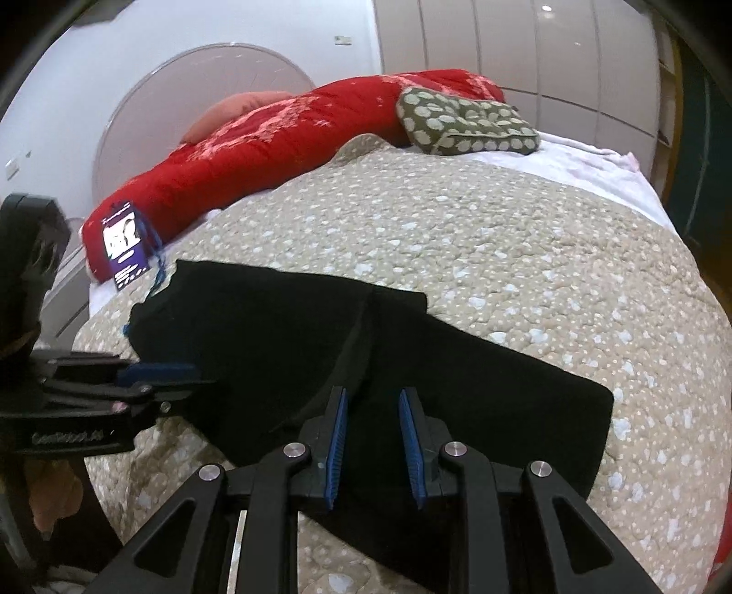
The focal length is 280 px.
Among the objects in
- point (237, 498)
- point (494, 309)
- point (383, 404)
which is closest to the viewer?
point (237, 498)

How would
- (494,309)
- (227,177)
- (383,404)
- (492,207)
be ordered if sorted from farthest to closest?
(227,177)
(492,207)
(494,309)
(383,404)

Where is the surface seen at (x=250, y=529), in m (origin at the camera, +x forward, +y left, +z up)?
(0.047, 0.026, -0.046)

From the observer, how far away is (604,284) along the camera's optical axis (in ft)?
0.721

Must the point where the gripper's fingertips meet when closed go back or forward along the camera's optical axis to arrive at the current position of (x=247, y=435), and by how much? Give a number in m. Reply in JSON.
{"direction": "forward", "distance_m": 0.021}

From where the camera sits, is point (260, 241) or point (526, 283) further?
point (260, 241)

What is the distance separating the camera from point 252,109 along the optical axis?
0.758 m

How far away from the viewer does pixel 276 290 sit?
0.733 ft

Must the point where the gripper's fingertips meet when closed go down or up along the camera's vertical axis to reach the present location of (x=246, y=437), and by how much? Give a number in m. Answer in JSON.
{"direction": "down", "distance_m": 0.032}

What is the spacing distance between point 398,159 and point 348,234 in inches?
12.21

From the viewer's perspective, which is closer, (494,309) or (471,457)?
(471,457)

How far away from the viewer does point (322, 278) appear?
224 millimetres

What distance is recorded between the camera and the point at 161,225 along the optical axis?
1.282 feet

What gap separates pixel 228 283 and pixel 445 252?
0.718 ft

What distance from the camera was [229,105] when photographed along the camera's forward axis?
2.352ft

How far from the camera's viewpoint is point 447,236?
0.982 ft

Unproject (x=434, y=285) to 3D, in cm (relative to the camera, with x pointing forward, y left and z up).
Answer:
(24.5, -5.9, 3.4)

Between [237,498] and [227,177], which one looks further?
[227,177]

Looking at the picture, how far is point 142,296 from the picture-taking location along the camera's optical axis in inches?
11.69

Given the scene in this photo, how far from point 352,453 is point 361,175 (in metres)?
0.505

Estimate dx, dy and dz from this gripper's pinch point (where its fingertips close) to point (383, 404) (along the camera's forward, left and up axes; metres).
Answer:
(0.010, -0.007, -0.004)

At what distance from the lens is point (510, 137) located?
0.567 m

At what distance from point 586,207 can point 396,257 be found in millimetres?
361

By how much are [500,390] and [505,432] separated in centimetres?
2.2

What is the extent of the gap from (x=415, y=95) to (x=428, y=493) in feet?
2.491

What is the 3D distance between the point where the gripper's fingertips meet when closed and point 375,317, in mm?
63

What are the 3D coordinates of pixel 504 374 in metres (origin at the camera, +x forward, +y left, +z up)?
(0.133, -0.071, -0.026)
